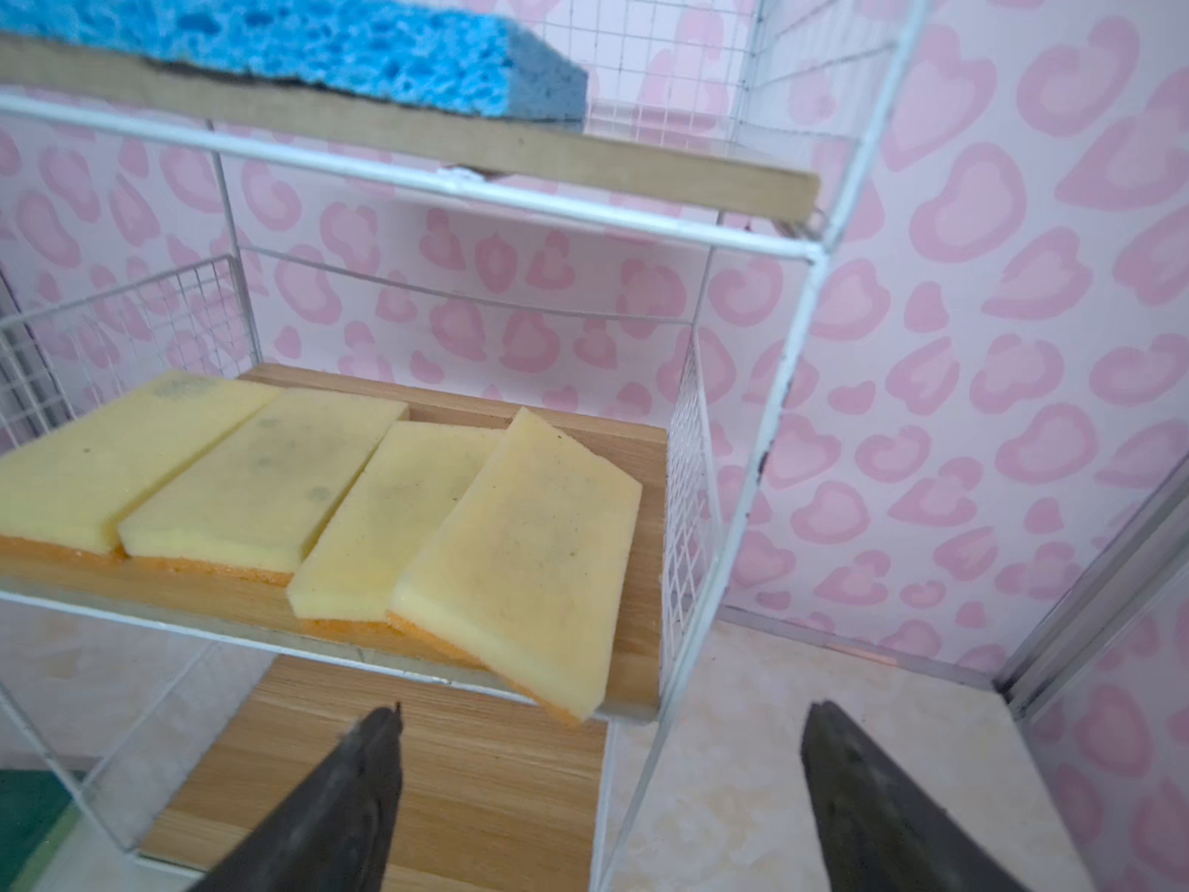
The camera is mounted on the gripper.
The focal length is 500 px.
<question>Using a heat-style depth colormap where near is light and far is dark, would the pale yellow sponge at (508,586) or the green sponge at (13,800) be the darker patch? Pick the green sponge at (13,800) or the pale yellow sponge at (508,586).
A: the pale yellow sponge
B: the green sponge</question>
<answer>B</answer>
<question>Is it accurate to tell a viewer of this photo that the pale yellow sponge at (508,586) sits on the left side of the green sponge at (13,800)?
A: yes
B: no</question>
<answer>B</answer>
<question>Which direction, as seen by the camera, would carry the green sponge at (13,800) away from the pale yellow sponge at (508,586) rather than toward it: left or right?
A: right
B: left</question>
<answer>B</answer>
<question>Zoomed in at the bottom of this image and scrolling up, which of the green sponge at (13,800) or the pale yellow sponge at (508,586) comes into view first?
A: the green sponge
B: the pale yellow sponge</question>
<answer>A</answer>
